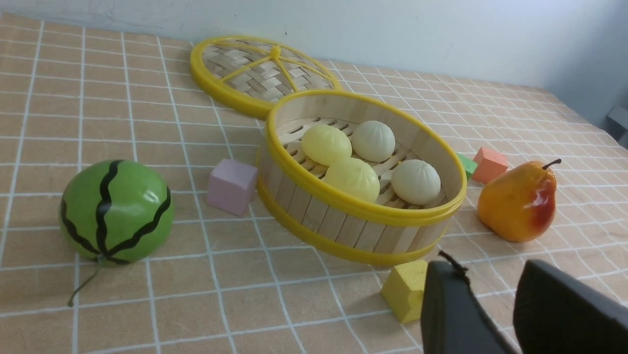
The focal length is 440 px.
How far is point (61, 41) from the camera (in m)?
0.567
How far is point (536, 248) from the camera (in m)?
0.508
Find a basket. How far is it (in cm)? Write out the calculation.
Location: (384, 232)
Endpoints: (265, 131), (447, 225)
Size in the image = sqrt((447 - 265)**2 + (225 - 131)**2) = 205 px
Real size ~ 19.6 cm
Distance from the camera = focal length * real size / size in the image = 440 * 19.6 / 205 = 42.1 cm
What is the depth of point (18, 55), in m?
0.514
